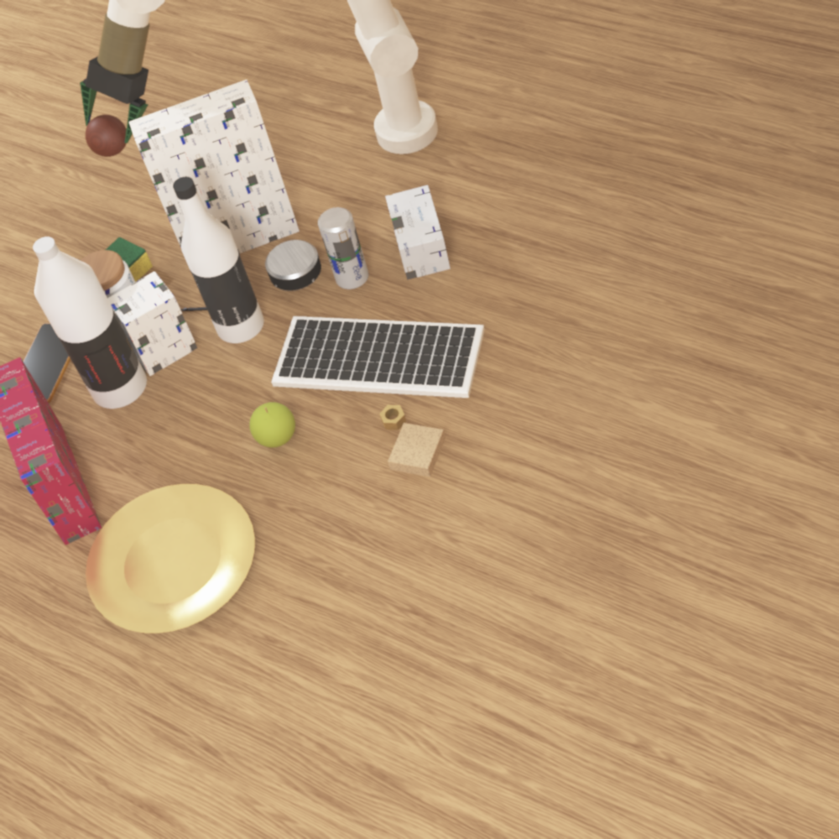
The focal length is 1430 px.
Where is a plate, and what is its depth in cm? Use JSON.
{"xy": [169, 558], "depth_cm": 198.2}
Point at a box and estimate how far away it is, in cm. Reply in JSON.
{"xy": [416, 450], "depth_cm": 200.1}
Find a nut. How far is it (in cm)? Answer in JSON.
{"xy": [394, 422], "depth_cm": 204.3}
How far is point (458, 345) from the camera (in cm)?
211.2
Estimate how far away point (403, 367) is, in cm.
210.5
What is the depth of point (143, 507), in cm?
203.3
